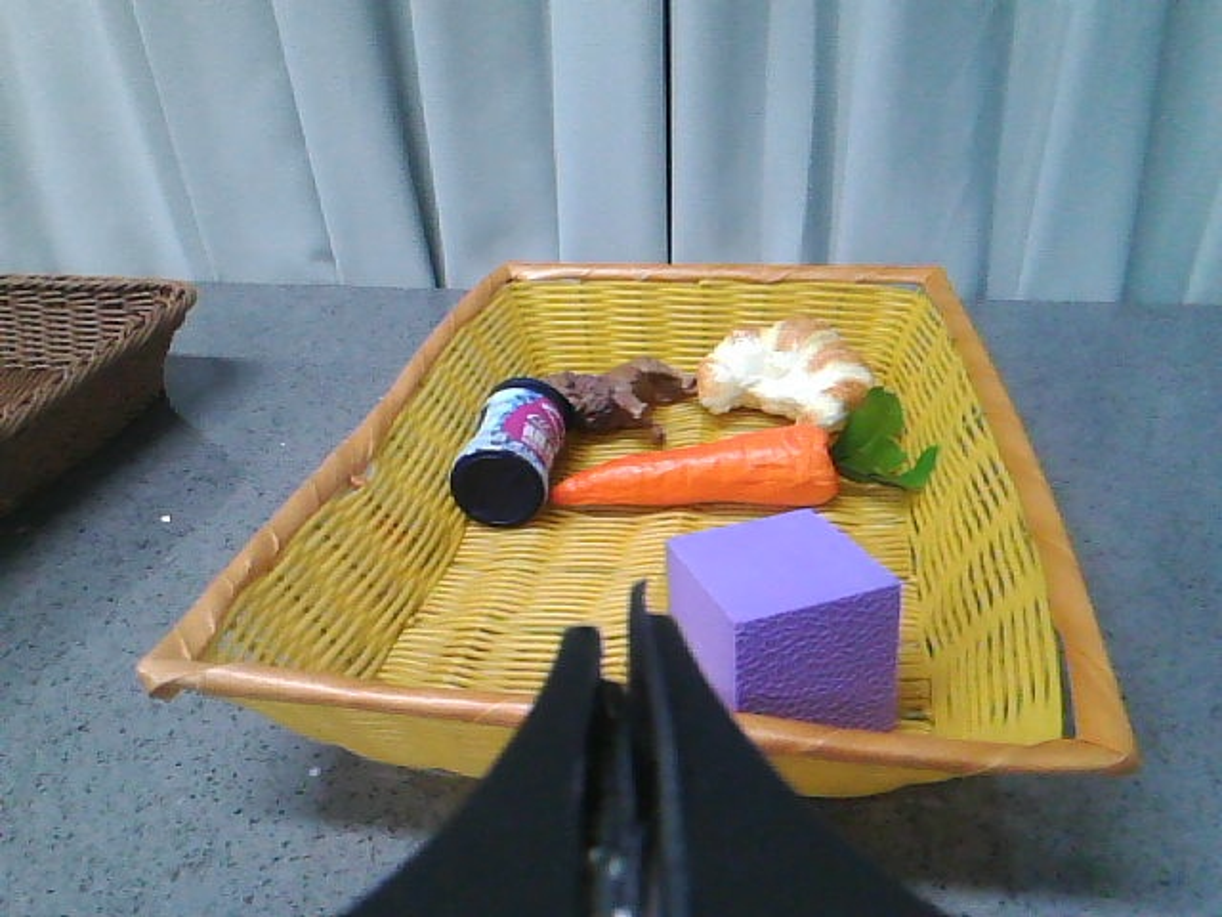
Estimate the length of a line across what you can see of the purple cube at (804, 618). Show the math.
True span ≈ 7.9 cm
Endpoints: (670, 613), (899, 622)
Span in pixels = √((899 - 670)² + (622 - 613)²) = 229 px
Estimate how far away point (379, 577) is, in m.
0.398
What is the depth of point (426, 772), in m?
0.346
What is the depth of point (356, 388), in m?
0.621
